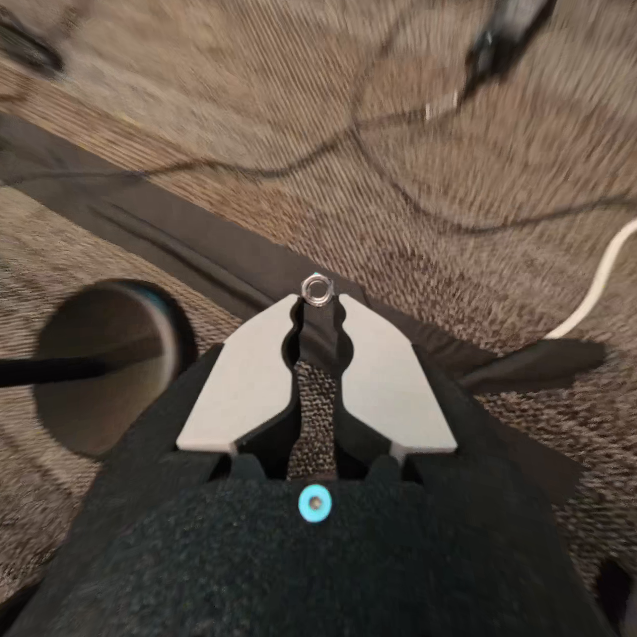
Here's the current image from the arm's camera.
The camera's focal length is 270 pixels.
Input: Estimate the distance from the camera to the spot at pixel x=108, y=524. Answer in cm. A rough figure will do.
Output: 5
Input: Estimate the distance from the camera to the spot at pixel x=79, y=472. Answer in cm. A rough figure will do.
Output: 37
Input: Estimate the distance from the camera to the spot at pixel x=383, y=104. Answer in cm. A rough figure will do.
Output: 35
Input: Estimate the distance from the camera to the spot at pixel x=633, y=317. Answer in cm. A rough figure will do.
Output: 28
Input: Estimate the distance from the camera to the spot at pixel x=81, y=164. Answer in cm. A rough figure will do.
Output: 42
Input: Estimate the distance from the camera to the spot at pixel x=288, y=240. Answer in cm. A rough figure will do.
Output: 35
